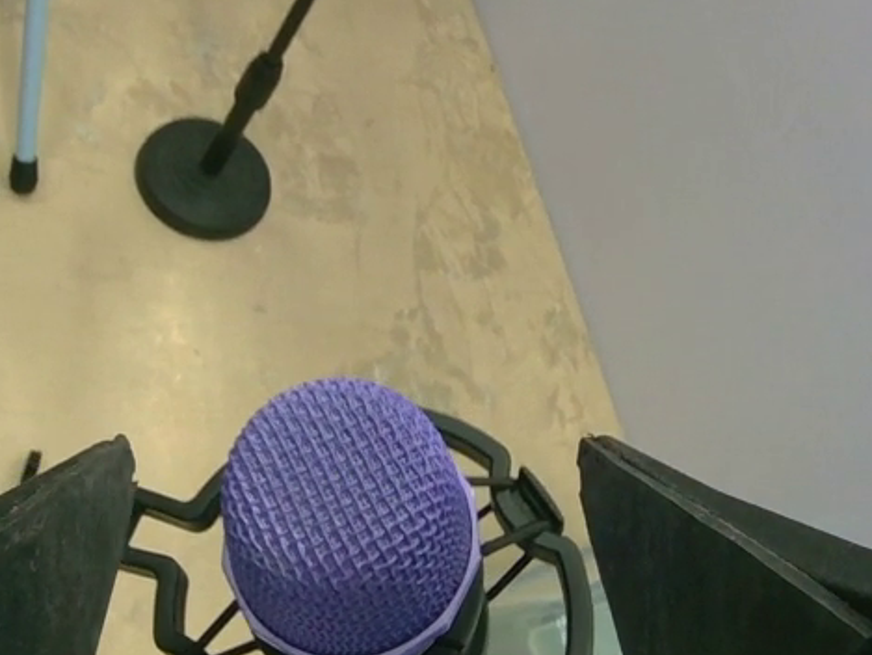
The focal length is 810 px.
State the distance between the gripper fingertips and the purple microphone. (Unit: centimetres) Reply in plain English.
Answer:
Around 1.7cm to the purple microphone.
